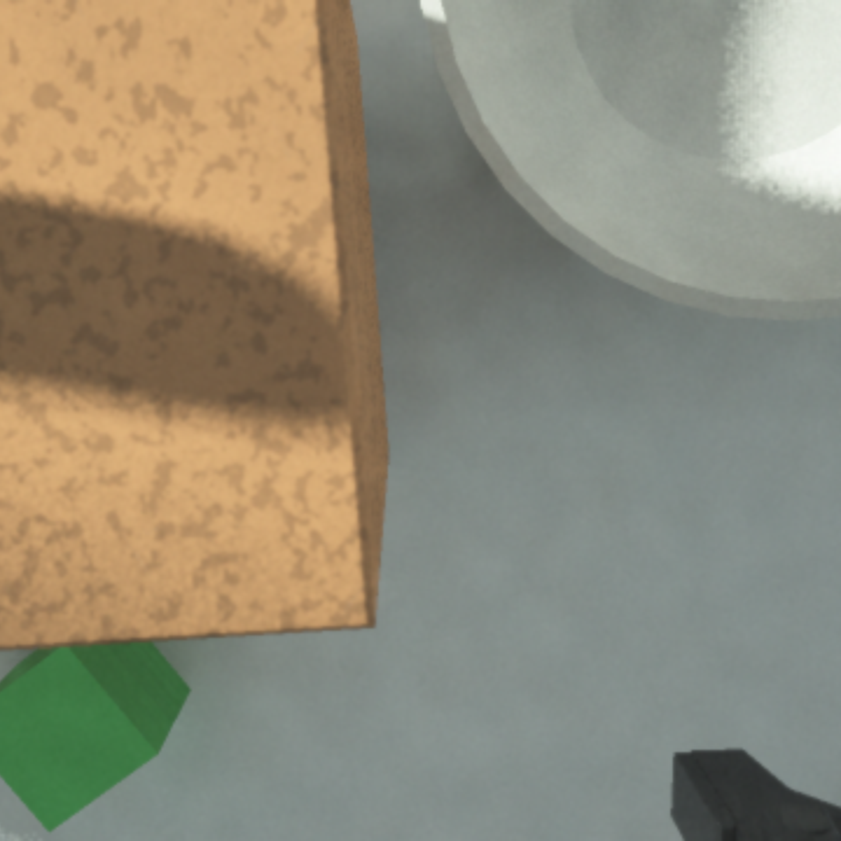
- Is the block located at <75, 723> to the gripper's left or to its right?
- That's left.
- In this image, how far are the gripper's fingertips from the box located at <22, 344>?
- Distance is 6.7 cm.
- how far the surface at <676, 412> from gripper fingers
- 10.2 cm from the fingertips.
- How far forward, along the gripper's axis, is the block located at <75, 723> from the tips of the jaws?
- 4.7 cm from the fingertips.
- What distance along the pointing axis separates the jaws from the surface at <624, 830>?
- The surface at <624, 830>: 6.9 cm.
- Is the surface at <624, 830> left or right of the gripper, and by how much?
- About 5.9 cm to the right, I think.
